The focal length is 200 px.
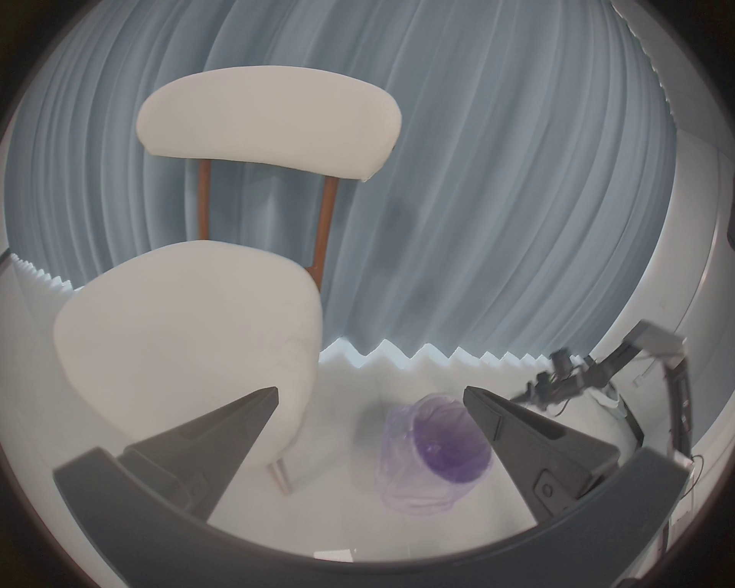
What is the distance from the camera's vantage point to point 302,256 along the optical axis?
57.3 cm

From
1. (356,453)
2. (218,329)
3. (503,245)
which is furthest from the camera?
(503,245)

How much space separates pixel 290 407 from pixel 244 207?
52.4 cm

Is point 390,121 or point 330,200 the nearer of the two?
point 390,121

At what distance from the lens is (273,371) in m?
0.18

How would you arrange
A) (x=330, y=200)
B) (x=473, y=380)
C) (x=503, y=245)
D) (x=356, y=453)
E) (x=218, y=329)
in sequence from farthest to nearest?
(x=473, y=380) → (x=503, y=245) → (x=356, y=453) → (x=330, y=200) → (x=218, y=329)

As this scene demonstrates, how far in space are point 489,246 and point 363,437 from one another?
2.367ft

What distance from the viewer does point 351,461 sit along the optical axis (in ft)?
1.50

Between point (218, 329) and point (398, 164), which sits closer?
point (218, 329)

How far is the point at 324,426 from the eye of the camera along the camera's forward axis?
0.53 meters

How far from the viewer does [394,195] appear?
0.49 meters

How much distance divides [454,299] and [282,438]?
679mm

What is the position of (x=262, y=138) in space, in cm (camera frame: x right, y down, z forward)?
(-19.0, -28.3, 27.3)

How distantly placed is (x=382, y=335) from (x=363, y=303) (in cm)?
16.2

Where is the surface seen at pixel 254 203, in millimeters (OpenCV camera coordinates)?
(-294, -237, 443)

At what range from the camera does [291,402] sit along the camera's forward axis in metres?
0.17

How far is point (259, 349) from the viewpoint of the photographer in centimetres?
19.8

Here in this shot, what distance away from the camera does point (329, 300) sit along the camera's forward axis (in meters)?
0.59

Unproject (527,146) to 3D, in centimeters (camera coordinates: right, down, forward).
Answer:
(45.1, -42.3, 37.9)

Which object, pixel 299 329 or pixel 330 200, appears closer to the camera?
pixel 299 329

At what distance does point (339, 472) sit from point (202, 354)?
1.635 feet

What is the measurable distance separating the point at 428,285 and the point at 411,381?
41.7 centimetres

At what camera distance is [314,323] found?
261 mm
